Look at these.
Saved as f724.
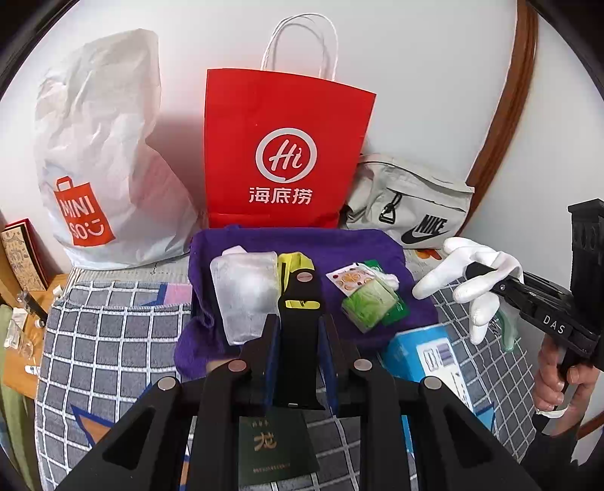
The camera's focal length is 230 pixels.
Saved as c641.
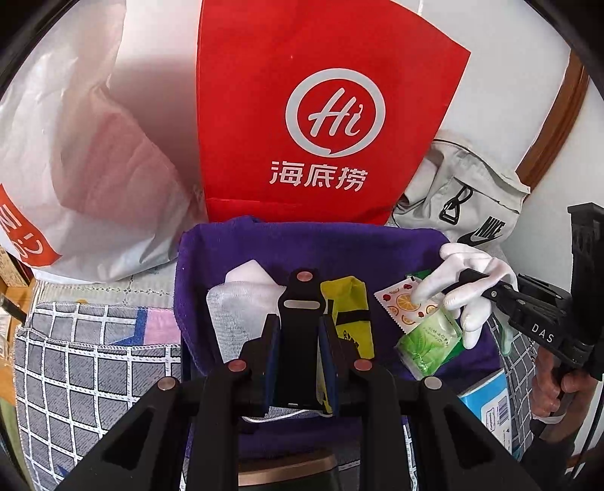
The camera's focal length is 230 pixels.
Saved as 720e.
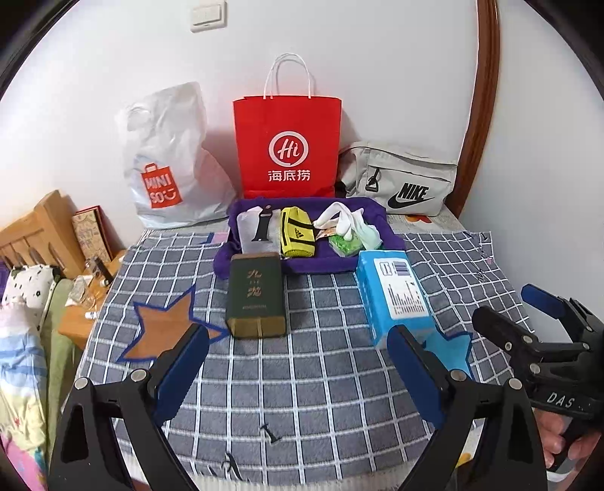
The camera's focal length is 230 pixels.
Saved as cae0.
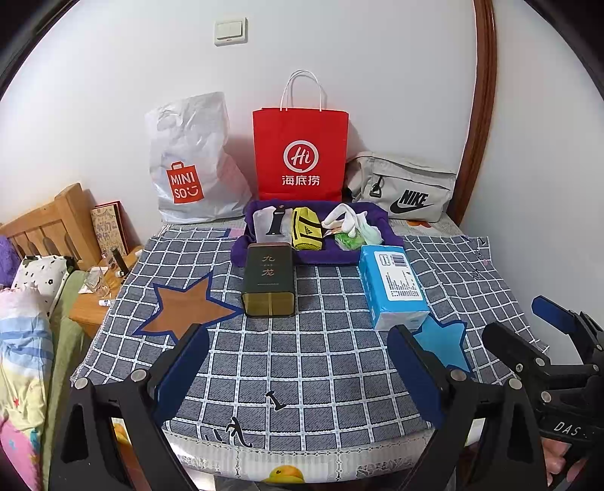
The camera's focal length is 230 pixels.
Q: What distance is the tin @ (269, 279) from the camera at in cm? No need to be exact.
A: 35 centimeters
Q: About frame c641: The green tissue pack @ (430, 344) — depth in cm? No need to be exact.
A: 20 centimeters
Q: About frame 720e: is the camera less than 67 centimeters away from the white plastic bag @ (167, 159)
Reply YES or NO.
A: YES
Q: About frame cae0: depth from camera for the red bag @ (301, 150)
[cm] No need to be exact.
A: 52 centimeters
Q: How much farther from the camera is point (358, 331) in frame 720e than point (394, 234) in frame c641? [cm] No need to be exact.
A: 6 centimeters
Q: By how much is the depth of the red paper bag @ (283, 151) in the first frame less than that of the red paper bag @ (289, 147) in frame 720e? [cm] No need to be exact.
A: 17 centimeters
